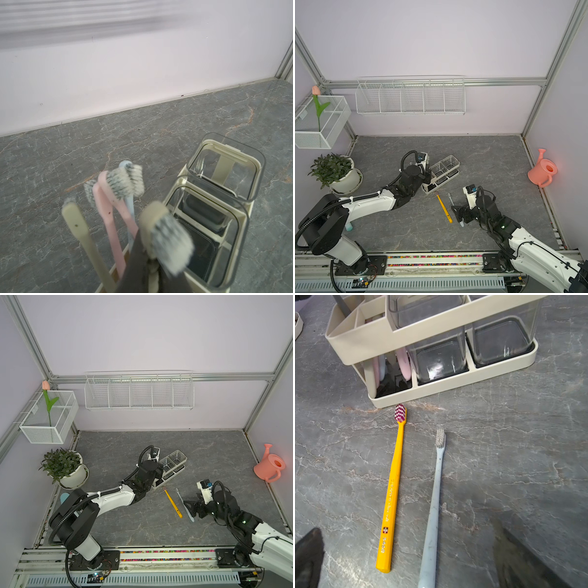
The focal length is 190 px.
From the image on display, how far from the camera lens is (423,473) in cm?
21.8

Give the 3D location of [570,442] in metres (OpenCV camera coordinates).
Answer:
(0.124, 0.001, 0.211)

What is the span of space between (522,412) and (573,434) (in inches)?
1.94

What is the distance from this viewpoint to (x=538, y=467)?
0.674 ft

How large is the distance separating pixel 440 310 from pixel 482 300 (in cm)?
4.2

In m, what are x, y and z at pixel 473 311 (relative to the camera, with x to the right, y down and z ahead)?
(0.029, -0.116, 0.183)

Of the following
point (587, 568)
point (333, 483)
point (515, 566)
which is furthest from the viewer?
point (333, 483)

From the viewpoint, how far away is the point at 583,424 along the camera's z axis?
8.58 inches

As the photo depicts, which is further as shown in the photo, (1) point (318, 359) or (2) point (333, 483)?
(1) point (318, 359)

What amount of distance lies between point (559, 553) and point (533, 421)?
0.118 meters

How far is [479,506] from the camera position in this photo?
0.645 feet

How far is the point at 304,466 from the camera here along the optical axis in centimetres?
24.6

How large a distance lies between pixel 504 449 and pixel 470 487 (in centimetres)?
5.4

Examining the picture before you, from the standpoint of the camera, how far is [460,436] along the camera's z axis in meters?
0.232

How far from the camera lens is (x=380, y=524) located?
0.200 metres

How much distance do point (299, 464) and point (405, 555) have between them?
20.4 centimetres

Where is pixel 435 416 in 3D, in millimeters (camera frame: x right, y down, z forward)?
(-10, -32, 250)

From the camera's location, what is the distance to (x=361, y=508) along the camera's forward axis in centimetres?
21.0

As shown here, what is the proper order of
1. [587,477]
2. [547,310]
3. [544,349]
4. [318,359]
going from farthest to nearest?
[318,359] → [547,310] → [544,349] → [587,477]

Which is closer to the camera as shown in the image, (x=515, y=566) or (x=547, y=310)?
(x=515, y=566)

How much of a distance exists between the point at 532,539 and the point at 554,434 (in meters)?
0.101

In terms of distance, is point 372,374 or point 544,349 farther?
point 544,349

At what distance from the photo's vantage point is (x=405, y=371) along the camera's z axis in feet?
0.815
